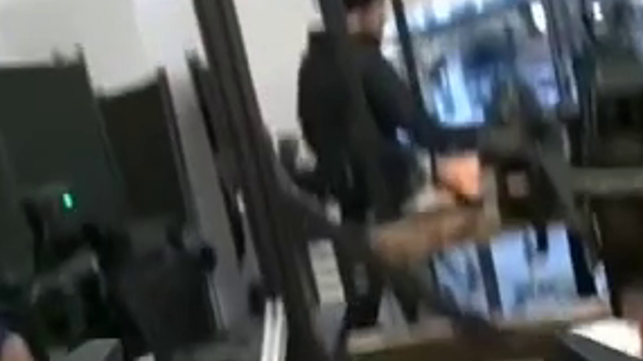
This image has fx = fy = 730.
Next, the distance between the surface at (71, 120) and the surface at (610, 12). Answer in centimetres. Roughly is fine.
326 centimetres
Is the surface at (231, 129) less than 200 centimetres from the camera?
Yes
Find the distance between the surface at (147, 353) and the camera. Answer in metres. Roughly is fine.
0.92 metres
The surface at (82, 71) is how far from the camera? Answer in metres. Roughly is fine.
3.69 metres
